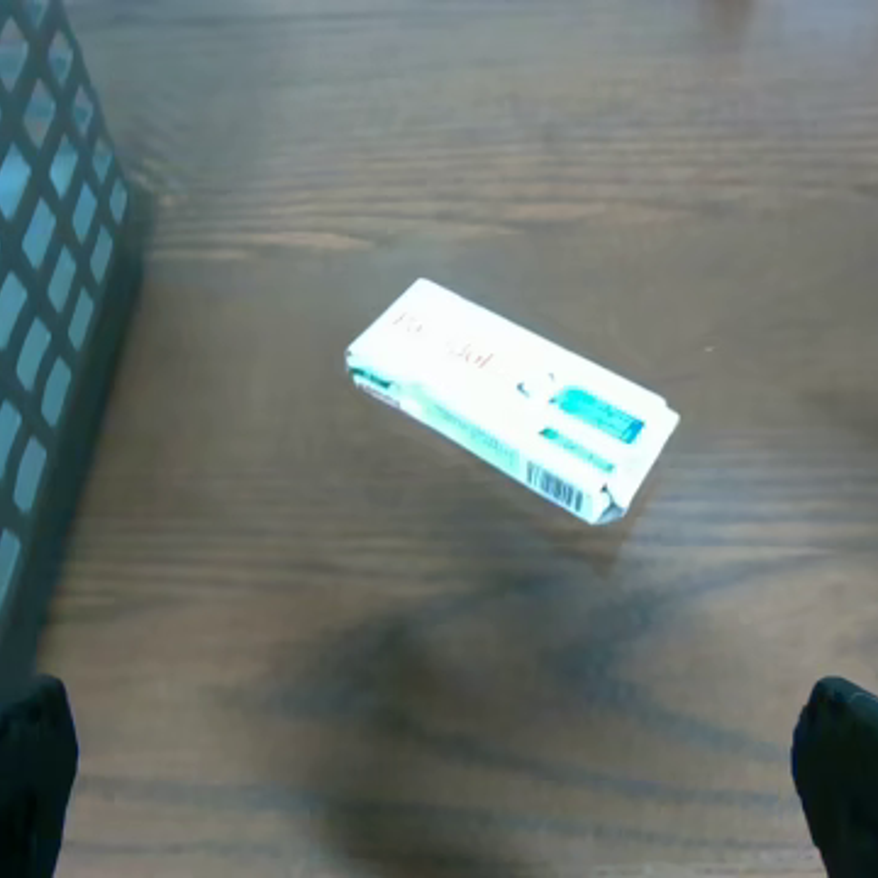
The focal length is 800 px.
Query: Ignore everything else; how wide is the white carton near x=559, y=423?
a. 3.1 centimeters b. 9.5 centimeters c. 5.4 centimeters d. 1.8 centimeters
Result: c
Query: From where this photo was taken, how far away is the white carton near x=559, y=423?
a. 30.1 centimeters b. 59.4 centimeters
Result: a
